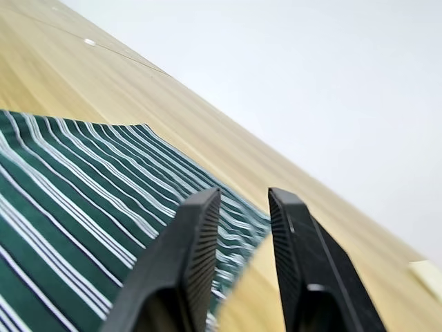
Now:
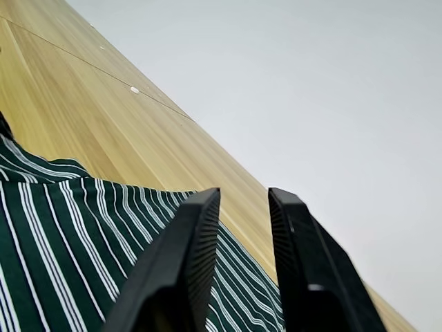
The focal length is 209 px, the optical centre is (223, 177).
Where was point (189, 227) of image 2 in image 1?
on the gripper
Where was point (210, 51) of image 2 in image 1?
out of view
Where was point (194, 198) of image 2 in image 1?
on the gripper
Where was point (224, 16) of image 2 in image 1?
out of view
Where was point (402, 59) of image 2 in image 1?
out of view
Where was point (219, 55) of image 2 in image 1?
out of view
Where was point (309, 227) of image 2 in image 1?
on the gripper
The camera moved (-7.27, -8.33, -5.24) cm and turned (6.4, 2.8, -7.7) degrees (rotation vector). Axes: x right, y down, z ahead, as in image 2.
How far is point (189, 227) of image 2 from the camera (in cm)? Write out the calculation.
In image 1: it moves with the camera, so can't triangulate
Depth: about 6.4 cm
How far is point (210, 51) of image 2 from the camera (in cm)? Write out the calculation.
In image 1: out of view, so can't triangulate
Depth: about 73.3 cm
